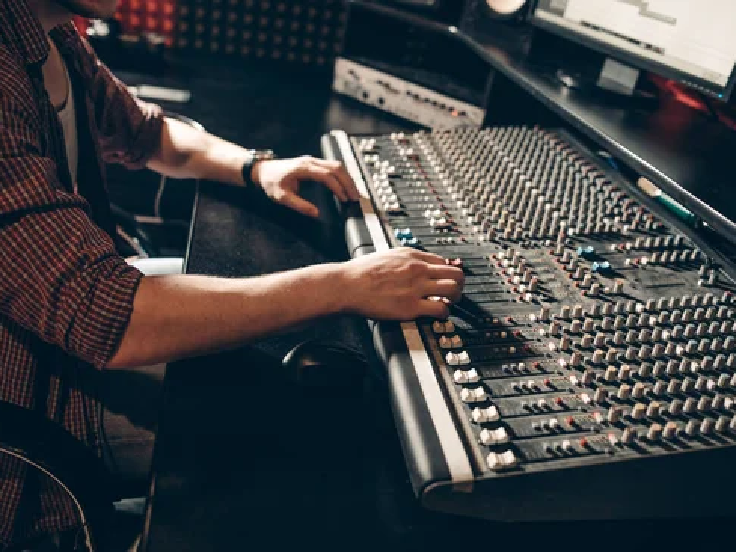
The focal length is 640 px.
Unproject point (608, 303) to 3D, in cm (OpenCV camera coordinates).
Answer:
(30, 4, 81)

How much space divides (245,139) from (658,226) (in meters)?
0.90

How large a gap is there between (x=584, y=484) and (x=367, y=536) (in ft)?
0.71

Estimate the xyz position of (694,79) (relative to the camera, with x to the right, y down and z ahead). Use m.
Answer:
(0.54, -0.32, 1.06)

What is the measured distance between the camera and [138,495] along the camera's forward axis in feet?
3.03

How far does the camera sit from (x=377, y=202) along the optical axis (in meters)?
1.07

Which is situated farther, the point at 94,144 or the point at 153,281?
the point at 94,144

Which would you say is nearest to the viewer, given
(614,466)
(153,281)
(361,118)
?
(614,466)

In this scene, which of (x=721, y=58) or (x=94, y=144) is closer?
(x=721, y=58)

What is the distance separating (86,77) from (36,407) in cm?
67

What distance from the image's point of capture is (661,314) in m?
0.80

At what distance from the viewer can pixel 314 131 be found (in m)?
1.55

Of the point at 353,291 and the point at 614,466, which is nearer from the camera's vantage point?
the point at 614,466

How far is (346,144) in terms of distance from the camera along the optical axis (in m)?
1.28

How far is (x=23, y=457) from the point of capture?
700 millimetres

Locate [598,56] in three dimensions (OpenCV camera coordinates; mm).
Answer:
(543, -518, 1519)

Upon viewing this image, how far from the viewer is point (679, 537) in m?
0.72

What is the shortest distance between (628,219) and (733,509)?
0.51 meters

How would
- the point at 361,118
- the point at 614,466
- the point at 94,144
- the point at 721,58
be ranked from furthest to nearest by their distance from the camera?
1. the point at 361,118
2. the point at 94,144
3. the point at 721,58
4. the point at 614,466

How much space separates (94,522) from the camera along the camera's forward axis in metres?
0.79

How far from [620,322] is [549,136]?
652 mm

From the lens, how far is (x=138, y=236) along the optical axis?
1.45m

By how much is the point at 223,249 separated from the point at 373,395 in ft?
1.25
